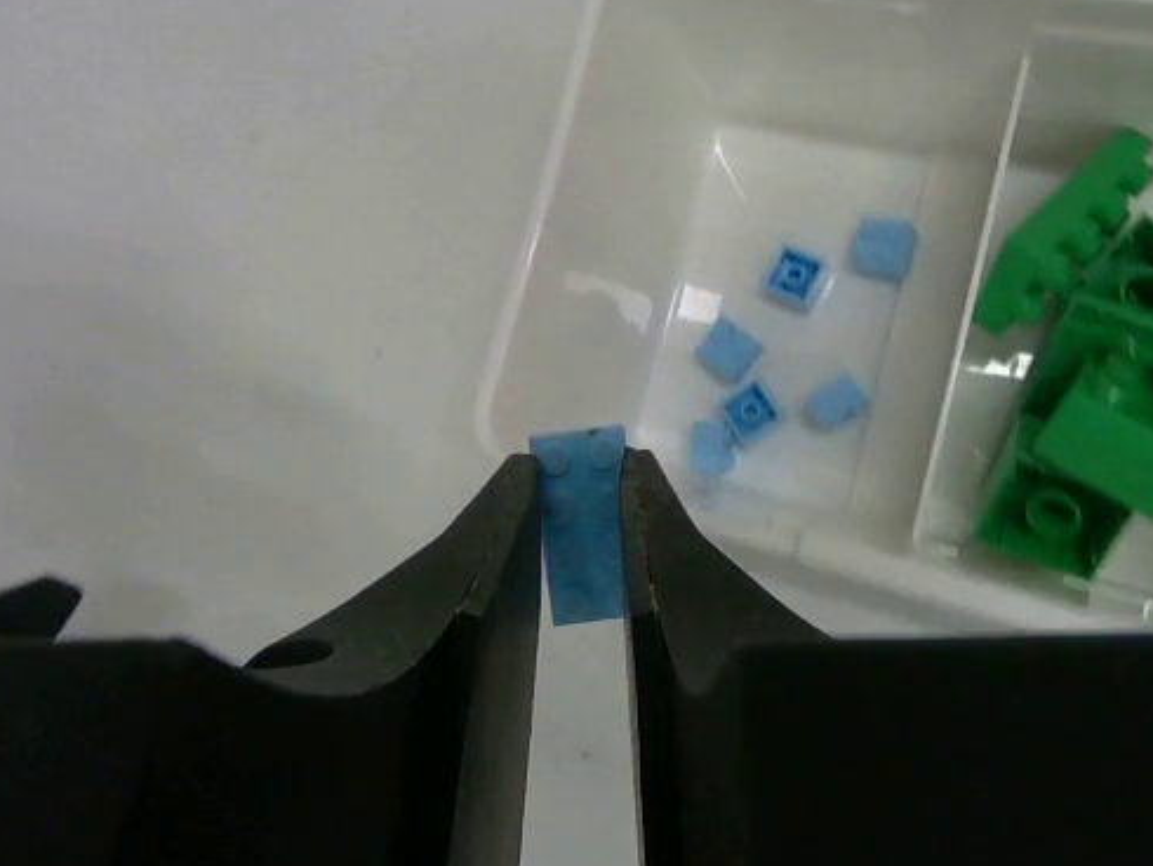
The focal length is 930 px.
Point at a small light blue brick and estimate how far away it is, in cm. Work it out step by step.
Position in the image: (796, 276)
Edges: (772, 266), (822, 291)
Apparent span = sqrt((822 - 772)^2 + (291 - 266)^2) = 56 px
Real span: about 1.9 cm
Depth = focal length * real span / apparent span = 930 * 1.9 / 56 = 31.6 cm
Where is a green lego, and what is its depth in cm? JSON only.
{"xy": [1048, 252], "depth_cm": 22.8}
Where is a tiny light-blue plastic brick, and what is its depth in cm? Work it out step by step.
Position in the image: (885, 241)
Edges: (852, 250), (914, 250)
Apparent span = 914 - 852 = 62 px
Real span: about 1.8 cm
Depth = focal length * real span / apparent span = 930 * 1.8 / 62 = 27.0 cm
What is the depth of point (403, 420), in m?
0.347
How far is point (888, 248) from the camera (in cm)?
28.8
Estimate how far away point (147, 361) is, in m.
0.390
